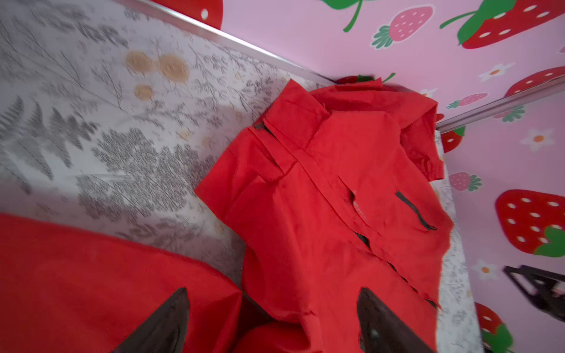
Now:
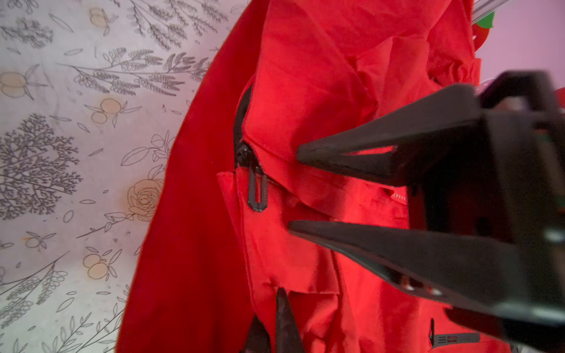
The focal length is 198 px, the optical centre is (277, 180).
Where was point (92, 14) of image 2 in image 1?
[240, 110]
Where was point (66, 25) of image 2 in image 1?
[231, 114]
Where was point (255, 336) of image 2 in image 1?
on the gripper
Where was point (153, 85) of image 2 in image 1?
hidden
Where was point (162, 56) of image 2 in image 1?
hidden
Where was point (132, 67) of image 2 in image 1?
hidden
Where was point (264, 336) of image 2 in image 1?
on the gripper
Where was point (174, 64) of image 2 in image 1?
hidden
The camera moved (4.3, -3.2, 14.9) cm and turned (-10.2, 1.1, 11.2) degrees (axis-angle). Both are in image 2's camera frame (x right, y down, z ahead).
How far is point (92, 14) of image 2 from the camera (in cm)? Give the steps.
In image 1: (240, 110)
Lens distortion: small, but non-square pixels can throw off triangulation
Estimated depth ≈ 14.1 cm
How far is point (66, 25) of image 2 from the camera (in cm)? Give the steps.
In image 1: (231, 114)
Lens distortion: small, but non-square pixels can throw off triangulation
Estimated depth ≈ 13.4 cm
